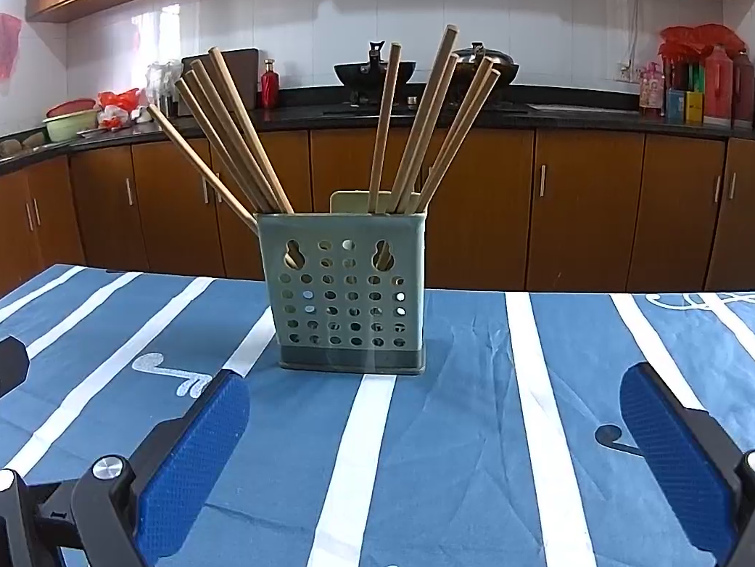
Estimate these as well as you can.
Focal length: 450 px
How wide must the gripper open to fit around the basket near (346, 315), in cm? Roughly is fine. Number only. 13
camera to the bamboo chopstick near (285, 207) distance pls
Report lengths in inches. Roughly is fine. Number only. 13
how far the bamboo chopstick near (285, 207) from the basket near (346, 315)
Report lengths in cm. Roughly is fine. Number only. 10
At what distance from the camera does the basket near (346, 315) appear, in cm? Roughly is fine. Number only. 36
